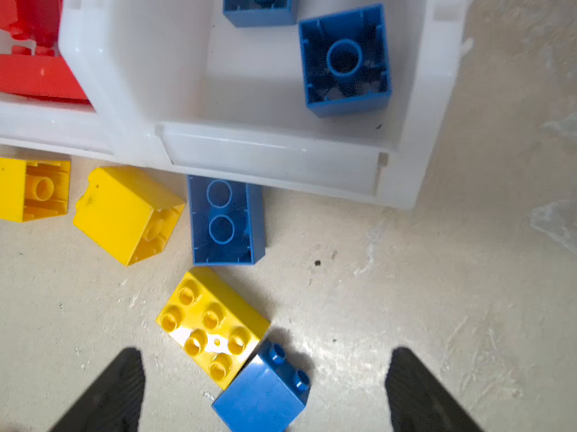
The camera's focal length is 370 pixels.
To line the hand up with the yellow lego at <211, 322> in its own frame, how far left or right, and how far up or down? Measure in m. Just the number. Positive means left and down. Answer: +0.028, +0.059
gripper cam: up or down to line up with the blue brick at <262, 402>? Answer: down
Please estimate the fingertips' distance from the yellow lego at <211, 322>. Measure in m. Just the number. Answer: 0.095
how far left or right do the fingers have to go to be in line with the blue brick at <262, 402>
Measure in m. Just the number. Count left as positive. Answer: +0.002
